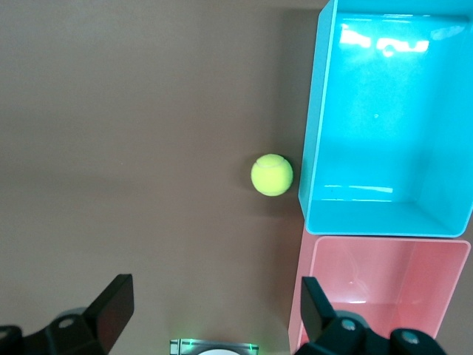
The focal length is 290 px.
How far from the camera would you say the pink bin at (396, 281) is?

Estimated at 22.4 in.

width of the tennis ball?

2.6 in wide.

Let me know the depth of the blue bin at (388, 158).

Somewhere near 19.1 in.

Determine the distance from the tennis ball at (271, 171) to the pink bin at (396, 281).

Close to 14.4 in.

what depth is the tennis ball at

It's about 17.5 in away.

